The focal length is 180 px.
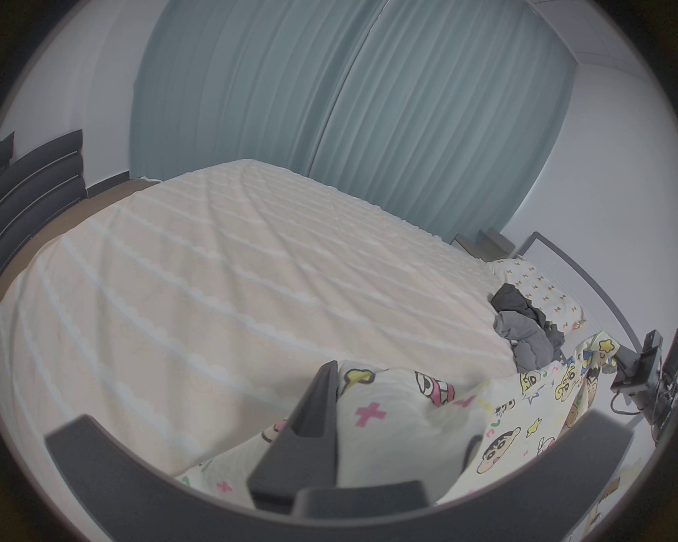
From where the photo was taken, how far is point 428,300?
1.391 ft

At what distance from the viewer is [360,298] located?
0.336m

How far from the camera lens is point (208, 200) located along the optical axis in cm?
39.2

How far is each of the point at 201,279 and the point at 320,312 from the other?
7.31 inches

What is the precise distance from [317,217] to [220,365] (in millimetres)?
469

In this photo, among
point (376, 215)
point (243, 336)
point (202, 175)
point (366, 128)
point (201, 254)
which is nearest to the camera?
point (243, 336)

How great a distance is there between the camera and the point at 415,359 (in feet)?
0.886

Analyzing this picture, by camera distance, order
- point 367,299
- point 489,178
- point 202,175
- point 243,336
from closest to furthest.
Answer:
1. point 243,336
2. point 367,299
3. point 202,175
4. point 489,178

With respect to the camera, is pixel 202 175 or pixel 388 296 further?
pixel 202 175

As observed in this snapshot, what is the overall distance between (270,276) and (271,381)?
0.166 m

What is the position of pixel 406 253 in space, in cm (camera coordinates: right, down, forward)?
(22.9, -5.5, 58.9)

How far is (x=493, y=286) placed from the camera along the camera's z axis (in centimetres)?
77.1

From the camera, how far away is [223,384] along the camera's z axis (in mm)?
149

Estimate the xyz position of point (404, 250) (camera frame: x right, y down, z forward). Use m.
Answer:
(0.226, -0.068, 0.601)

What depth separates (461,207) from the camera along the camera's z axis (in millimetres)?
1216

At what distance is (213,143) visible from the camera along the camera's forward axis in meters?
0.935

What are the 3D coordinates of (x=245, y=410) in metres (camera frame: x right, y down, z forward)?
(-0.090, 0.136, 0.139)

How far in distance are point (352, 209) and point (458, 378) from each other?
0.689m

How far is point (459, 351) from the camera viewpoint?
1.055 ft

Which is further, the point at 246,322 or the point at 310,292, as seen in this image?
the point at 310,292

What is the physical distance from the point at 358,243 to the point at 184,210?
1.480 ft

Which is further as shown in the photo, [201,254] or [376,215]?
[376,215]

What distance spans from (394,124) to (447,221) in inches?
32.55
